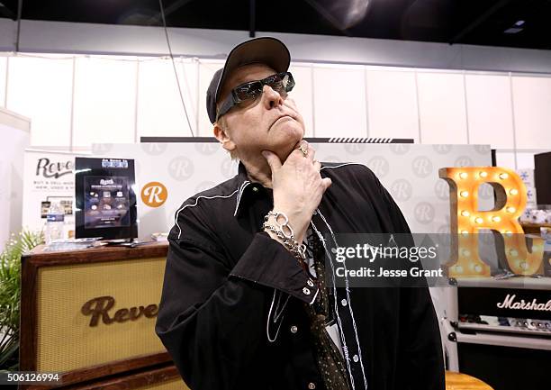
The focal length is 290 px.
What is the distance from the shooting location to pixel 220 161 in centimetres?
247

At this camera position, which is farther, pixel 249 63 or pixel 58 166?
pixel 58 166

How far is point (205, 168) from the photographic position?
2.45 meters

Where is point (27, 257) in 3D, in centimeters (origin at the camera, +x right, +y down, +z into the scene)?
(-109, 27, 127)

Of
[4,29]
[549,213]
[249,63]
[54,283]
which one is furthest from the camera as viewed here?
[4,29]

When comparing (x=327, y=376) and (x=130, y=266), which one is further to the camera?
(x=130, y=266)

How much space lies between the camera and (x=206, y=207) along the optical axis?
0.94 meters

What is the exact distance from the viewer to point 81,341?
1.38m

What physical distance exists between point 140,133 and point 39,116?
4.16 ft

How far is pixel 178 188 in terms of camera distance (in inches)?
93.3

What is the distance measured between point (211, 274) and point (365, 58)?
15.1ft

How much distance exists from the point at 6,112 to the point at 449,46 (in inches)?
221

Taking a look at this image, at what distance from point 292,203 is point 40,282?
1262 mm

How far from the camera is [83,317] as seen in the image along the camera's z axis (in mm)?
1387

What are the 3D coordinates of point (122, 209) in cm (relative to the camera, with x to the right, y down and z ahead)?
(-86, 8, 163)

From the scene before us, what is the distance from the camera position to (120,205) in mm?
1619

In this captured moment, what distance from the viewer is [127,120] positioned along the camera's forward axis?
12.6 ft

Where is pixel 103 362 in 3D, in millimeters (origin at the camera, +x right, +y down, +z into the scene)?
(-845, 821, 1418)

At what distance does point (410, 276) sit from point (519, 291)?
1315 millimetres

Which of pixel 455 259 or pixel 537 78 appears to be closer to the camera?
pixel 455 259

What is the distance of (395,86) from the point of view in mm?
4141

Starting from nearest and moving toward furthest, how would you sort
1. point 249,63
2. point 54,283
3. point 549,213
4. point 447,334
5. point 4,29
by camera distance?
point 249,63 < point 54,283 < point 447,334 < point 549,213 < point 4,29

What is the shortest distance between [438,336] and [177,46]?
4.57 m
